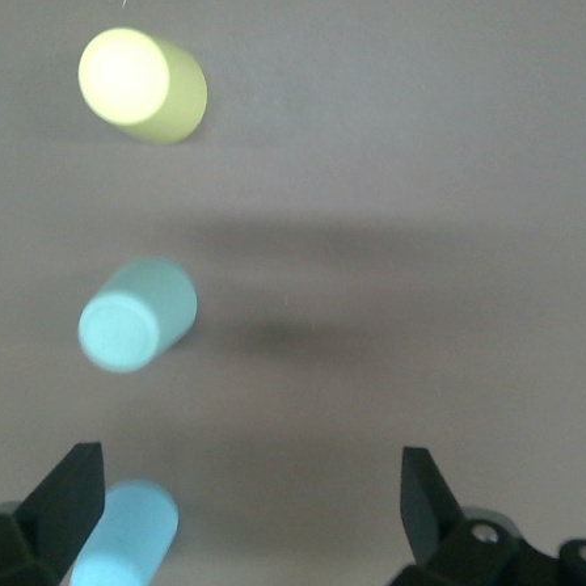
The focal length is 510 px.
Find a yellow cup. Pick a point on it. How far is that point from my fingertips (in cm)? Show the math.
Where the fingertips would meet: at (257, 458), depth ≈ 16.4 cm
Yellow cup: at (143, 84), depth ≈ 30.8 cm
Forward = object depth - fingertip depth = 30.8 - 16.4 = 14.4 cm
Right of the fingertips ≈ -7.9 cm
Down from the fingertips ≈ -17.5 cm
Distance = √(forward² + right² + down²) = √(14.4² + (-7.9)² + (-17.5)²) = 24.0 cm
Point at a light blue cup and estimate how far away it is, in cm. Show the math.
Position in the image: (143, 311)
Edge pixels: (105, 283), (168, 346)
Apparent size = √((168 - 105)² + (346 - 283)²) = 89 px
Real size ≈ 6.2 cm
Distance = focal length · real size / apparent size = 510 · 6.2 / 89 = 35.5 cm
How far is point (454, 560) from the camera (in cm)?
9.7
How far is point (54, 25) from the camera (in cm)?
37.8
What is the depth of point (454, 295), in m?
0.42
